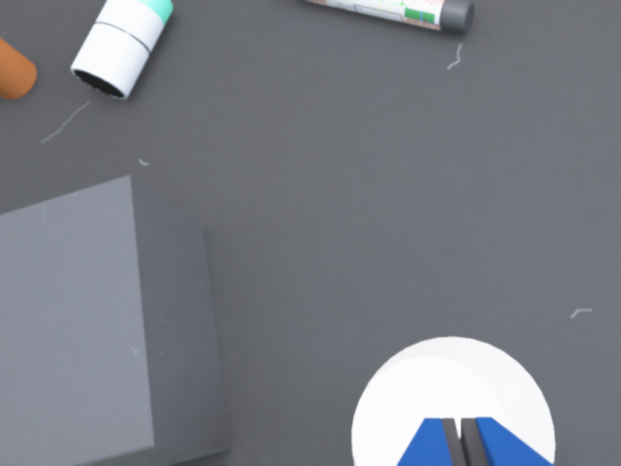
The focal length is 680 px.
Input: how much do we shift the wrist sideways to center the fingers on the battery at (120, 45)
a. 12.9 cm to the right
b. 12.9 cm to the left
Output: b
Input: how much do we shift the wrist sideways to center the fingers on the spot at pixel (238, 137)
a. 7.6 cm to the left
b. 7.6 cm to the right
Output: a
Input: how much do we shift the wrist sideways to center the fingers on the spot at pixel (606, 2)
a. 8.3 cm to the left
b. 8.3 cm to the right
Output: b
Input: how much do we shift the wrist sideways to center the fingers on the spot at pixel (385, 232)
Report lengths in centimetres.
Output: 1.0 cm to the left
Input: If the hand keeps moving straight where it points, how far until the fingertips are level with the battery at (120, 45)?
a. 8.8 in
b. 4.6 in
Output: a
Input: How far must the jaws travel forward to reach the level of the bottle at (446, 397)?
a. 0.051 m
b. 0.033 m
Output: b
